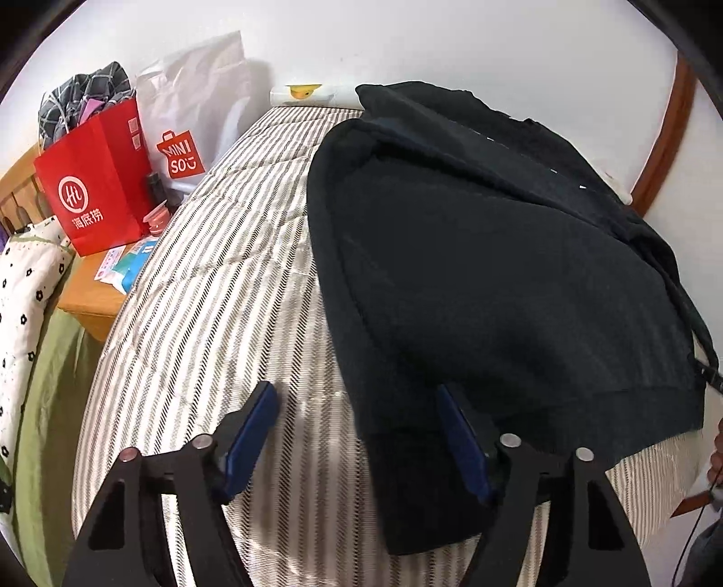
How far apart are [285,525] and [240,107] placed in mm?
538

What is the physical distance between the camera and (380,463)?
10.1 cm

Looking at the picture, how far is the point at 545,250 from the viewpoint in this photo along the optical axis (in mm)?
150

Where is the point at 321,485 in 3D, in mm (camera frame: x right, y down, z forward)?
(-15, 71, 98)

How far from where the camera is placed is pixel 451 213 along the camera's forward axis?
0.17m

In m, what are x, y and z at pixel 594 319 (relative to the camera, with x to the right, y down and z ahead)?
(0.148, 0.004, 0.126)

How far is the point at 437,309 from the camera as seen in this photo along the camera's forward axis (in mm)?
129

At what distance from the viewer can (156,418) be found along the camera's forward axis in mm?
101

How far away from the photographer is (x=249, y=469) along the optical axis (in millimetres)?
75

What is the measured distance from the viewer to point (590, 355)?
0.11 m

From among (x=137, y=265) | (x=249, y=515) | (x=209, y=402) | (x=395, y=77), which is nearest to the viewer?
(x=249, y=515)

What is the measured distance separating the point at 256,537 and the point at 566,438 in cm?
14.8

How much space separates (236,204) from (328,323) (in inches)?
5.72

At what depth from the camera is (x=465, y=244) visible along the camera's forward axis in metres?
0.15

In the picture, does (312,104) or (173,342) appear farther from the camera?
(312,104)

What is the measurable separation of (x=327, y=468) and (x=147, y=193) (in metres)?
0.54

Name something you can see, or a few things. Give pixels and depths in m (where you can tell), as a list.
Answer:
- striped mattress [217, 280]: 0.151 m
- bedside table [94, 294]
- red paper bag [99, 180]
- black sweatshirt [497, 270]: 0.142 m

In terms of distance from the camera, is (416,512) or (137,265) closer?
(416,512)
